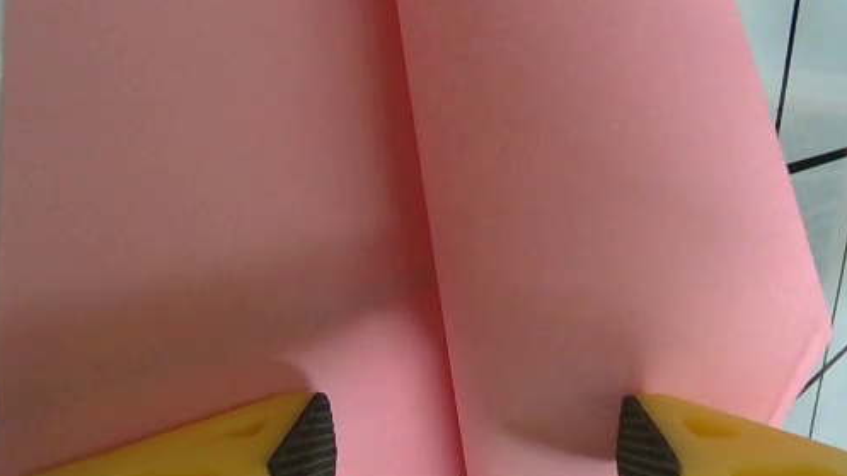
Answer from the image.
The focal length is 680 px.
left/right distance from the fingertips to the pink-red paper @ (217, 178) Left: 0.030 m
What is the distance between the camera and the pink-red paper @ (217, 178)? 0.078 m
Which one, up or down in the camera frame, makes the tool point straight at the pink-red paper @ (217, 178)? Up
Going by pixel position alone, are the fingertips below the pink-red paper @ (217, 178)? Yes
